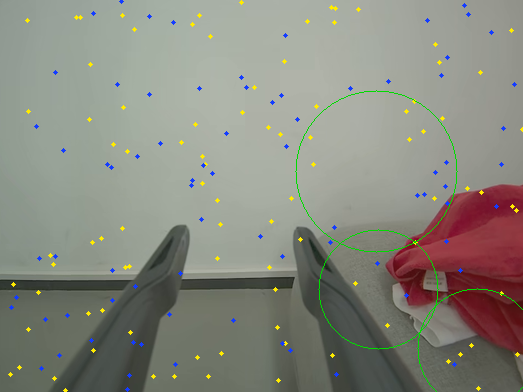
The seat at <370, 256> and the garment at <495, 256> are 0.18 metres apart.
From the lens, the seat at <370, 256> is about 0.36 metres away.
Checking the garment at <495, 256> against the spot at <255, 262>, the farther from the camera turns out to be the spot at <255, 262>.
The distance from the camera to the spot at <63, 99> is 0.55 metres.
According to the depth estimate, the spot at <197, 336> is 0.62 metres from the camera.
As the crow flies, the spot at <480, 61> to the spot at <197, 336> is 0.85 metres.
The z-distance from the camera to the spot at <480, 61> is 0.55 metres.
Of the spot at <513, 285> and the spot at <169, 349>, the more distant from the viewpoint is the spot at <169, 349>.
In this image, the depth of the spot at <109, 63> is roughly 0.53 metres.
